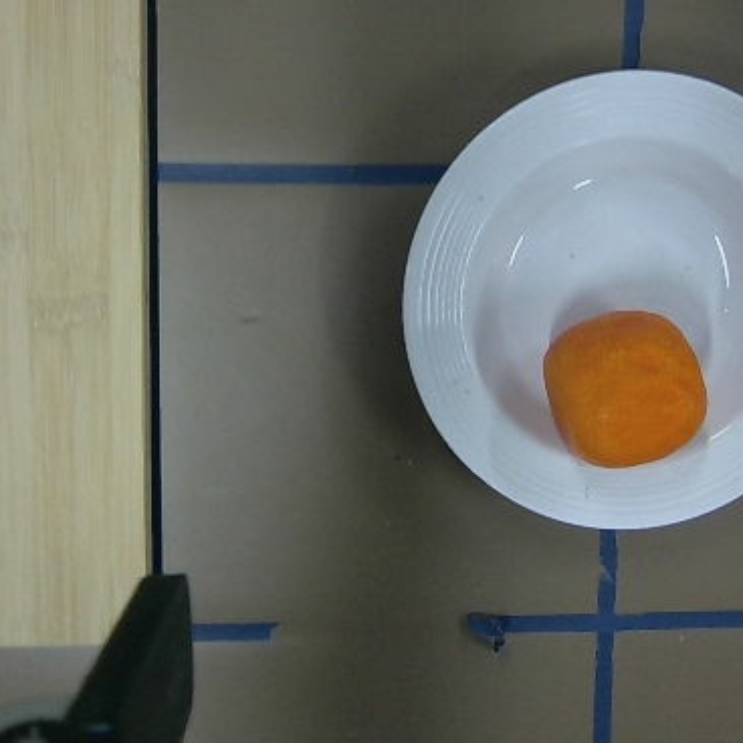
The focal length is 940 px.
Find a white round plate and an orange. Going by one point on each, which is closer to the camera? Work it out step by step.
White round plate: pixel (634, 188), depth ≈ 46.6 cm
Orange: pixel (620, 370), depth ≈ 42.2 cm
Depths: 42.2 < 46.6
Answer: orange
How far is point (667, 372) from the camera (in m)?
0.422
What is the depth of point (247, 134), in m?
0.463
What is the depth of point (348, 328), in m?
0.478
